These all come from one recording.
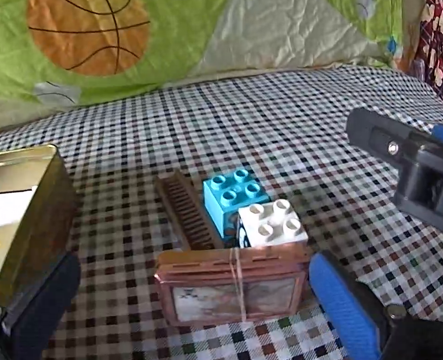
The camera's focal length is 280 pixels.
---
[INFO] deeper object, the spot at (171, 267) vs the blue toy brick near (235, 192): The blue toy brick near (235, 192).
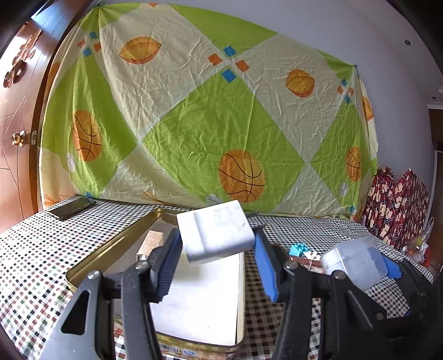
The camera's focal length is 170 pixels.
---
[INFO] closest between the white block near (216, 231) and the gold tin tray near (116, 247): The white block.
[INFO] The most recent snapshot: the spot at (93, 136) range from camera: 16 inches.
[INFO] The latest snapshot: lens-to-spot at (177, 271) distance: 9 inches.
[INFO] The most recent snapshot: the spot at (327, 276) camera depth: 3 inches.
